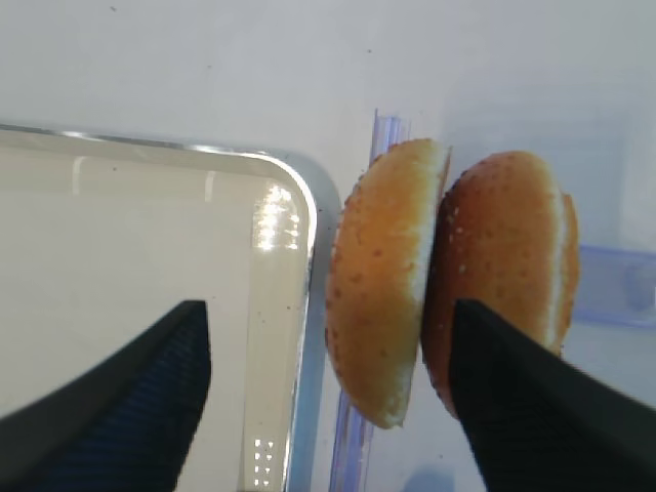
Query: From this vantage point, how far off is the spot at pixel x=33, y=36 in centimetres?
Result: 24.9 cm
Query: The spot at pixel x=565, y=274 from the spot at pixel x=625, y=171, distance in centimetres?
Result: 11.1 cm
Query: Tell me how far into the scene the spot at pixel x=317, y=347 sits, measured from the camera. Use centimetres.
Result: 24.2 cm
